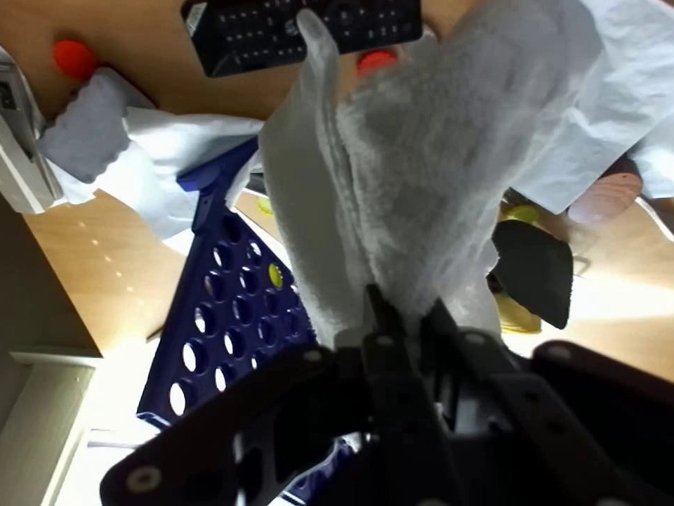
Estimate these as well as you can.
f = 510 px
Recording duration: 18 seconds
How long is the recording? The recording is 18 seconds long.
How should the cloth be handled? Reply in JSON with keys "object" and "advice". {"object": "cloth", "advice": "Keep a firm pinch on the fabric and lift slowly so it doesn't drag other items along."}
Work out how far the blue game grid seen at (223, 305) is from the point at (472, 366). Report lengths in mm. approximately 309 millimetres
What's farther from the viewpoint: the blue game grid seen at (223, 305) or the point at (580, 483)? the blue game grid seen at (223, 305)
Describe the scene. A black gripper holds a pale, fuzzy cloth above a cluttered wooden surface. Around it are a blue panel with rows of round holes, a black remote control, red and yellow discs, and crumpled white material. Bright light falls on parts of the surface.
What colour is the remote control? The remote control is black.
